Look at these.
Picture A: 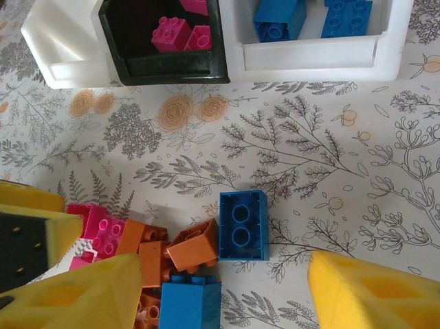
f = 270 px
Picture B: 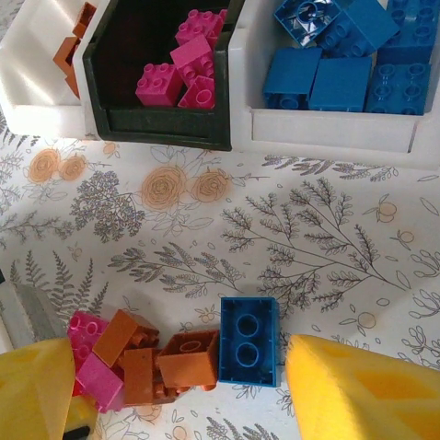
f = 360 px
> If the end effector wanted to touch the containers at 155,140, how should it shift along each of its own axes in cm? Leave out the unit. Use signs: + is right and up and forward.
-1.6, 0.8, 21.1
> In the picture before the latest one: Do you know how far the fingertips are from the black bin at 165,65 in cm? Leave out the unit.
20.7
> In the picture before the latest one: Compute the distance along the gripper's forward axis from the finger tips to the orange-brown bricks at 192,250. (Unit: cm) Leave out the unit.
7.2
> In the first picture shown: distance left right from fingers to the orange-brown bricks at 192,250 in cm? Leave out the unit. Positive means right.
-2.1
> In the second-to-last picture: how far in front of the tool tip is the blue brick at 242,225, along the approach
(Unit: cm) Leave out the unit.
8.5
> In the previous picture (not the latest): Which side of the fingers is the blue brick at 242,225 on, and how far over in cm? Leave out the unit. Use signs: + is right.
1.4
